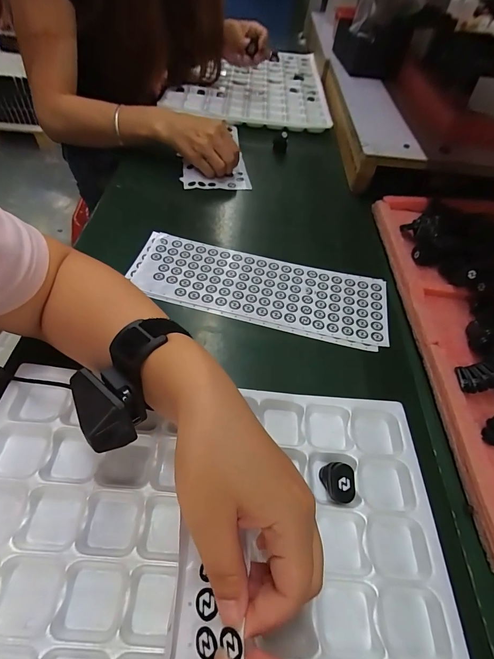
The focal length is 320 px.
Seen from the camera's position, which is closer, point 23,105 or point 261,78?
point 261,78

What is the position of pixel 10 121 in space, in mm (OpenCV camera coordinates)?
(-1442, -1259, 1991)

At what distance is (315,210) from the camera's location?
518 mm

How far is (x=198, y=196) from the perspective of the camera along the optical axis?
21.19 inches

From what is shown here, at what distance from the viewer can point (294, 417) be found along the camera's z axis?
0.30 meters

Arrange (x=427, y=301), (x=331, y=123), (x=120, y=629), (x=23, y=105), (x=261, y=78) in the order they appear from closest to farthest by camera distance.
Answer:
(x=120, y=629) < (x=427, y=301) < (x=331, y=123) < (x=261, y=78) < (x=23, y=105)

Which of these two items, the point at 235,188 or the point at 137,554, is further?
the point at 235,188

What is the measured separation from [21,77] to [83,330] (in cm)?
234.8

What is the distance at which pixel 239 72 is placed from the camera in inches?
32.00

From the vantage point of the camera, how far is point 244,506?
0.15 meters

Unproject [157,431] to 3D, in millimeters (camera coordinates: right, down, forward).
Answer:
(-77, 87, 269)

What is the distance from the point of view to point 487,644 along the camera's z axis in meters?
0.22

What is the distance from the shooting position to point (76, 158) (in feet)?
2.46

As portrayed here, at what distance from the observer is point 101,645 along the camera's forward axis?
0.18m

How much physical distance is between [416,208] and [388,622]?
1.748 feet

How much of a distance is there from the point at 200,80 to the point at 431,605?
38.35 inches

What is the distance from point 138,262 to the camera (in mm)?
412

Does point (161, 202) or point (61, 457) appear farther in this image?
point (161, 202)

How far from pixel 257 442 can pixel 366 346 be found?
229 mm

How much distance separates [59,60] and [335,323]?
589mm

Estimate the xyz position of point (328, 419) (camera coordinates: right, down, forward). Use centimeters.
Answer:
(7.7, 8.6, 30.4)

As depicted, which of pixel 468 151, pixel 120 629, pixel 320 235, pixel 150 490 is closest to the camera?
pixel 120 629

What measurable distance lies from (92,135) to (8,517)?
583 millimetres
